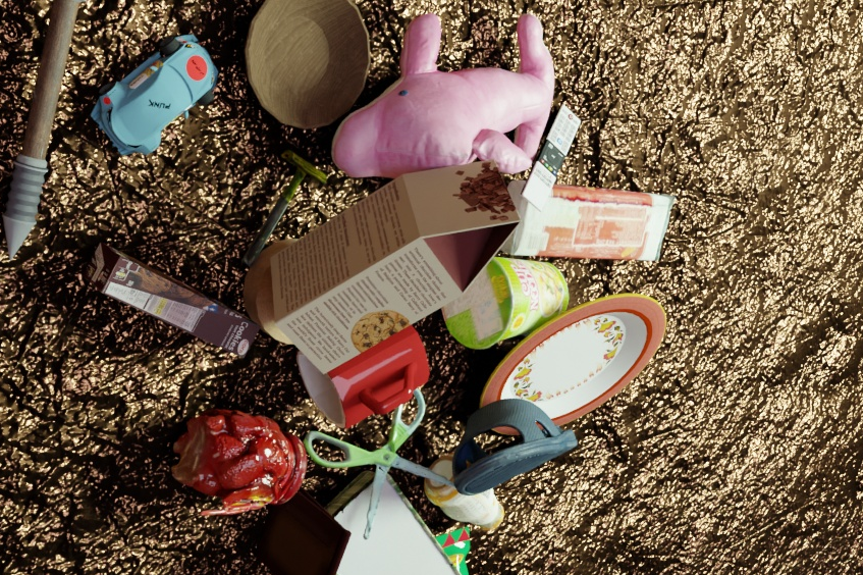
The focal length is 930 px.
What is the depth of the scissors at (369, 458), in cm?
95.2
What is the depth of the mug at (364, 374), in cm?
88.3
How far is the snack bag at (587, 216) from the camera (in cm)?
102.2
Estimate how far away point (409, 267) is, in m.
0.74
